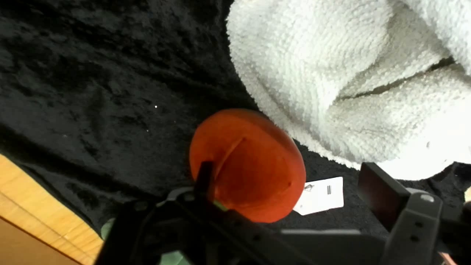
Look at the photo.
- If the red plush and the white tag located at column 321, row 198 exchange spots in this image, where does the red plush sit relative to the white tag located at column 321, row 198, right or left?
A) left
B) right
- B) right
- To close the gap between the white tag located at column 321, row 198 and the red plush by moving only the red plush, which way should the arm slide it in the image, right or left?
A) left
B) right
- B) right
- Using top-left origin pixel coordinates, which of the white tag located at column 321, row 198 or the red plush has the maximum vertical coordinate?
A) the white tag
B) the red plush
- A) the white tag
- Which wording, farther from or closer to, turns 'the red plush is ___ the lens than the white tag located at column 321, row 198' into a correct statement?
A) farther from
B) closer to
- B) closer to
